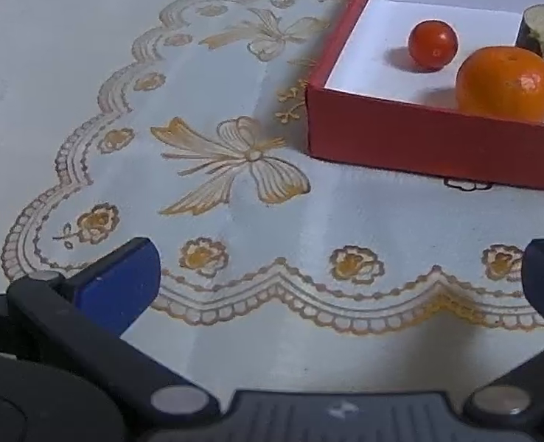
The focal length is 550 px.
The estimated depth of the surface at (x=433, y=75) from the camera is 27.0 centimeters.
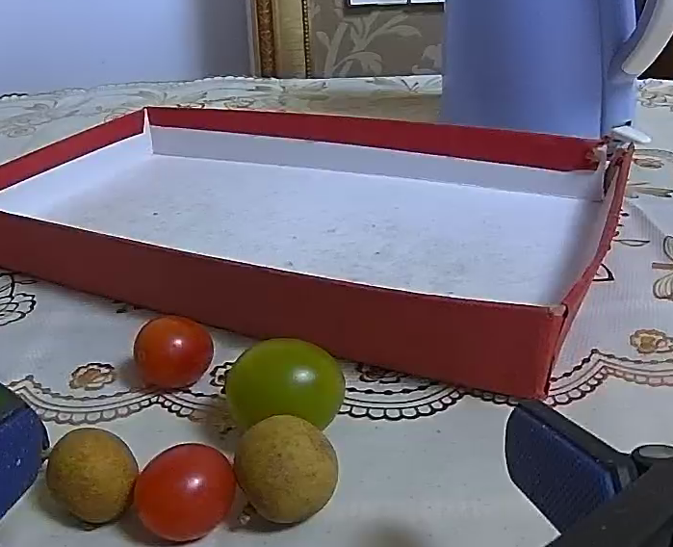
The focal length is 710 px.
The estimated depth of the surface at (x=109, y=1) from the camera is 97.9 centimeters.
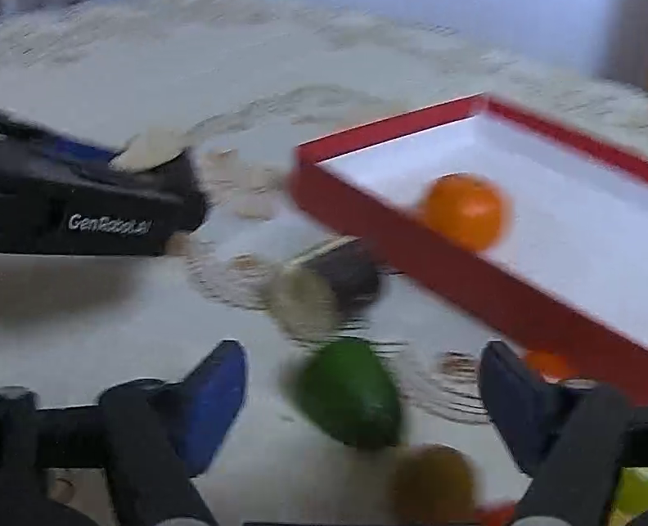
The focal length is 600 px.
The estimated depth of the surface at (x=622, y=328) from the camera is 26.4 centimeters.
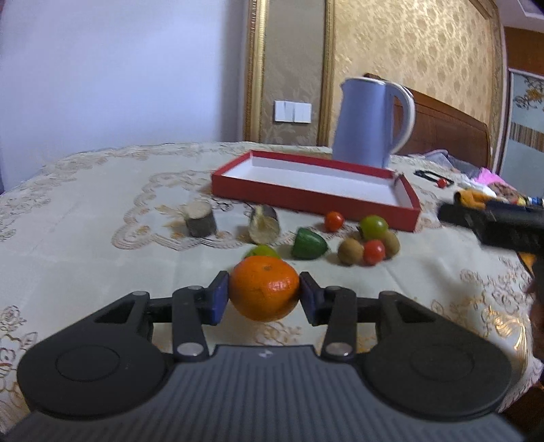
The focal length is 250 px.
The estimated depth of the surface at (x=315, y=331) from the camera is 17.3 centimeters.
